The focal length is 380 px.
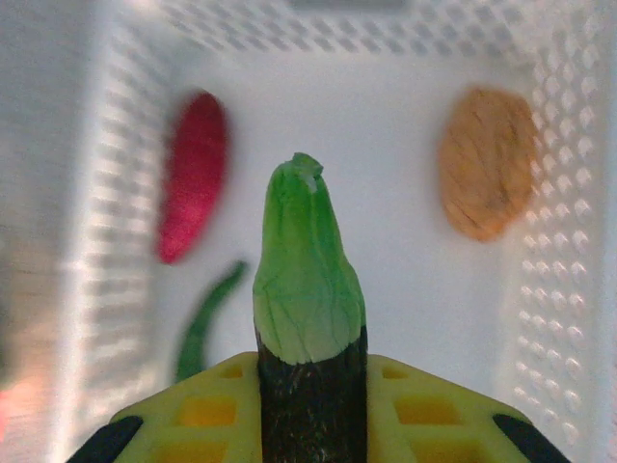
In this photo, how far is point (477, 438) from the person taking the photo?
56 millimetres

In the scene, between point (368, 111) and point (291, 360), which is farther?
point (368, 111)

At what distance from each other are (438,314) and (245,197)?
151mm

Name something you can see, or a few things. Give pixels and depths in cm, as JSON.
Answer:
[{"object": "red chili", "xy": [194, 188], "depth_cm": 23.7}, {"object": "dark-green cucumber", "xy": [307, 280], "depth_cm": 7.1}, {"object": "slim green pepper", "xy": [201, 329], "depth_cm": 24.6}]

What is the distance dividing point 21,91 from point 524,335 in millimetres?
400

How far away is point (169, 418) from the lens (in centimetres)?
6.2

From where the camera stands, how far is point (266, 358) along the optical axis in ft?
0.234

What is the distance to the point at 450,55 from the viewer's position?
238 millimetres

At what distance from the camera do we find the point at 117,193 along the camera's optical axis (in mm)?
211

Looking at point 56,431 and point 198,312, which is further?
point 198,312

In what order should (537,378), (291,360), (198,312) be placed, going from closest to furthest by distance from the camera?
1. (291,360)
2. (537,378)
3. (198,312)

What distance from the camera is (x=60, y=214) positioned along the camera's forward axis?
28.3cm

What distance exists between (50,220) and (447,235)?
0.950ft

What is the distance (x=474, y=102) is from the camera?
21.6cm

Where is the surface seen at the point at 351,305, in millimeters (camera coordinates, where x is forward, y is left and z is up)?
(73, -8, -14)

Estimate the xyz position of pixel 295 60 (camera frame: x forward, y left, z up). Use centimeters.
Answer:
(25.9, 1.0, 12.1)

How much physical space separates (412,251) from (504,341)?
0.081m

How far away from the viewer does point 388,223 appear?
0.822 feet
